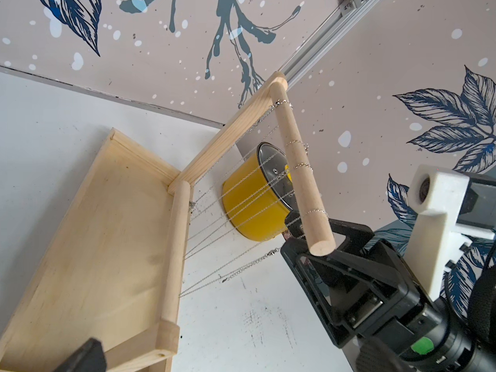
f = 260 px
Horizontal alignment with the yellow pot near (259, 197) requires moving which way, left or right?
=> Right, no doubt.
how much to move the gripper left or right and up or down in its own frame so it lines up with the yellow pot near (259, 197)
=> Move 54 mm to the right and 123 mm down.
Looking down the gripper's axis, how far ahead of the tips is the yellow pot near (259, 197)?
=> Close to 368 mm.
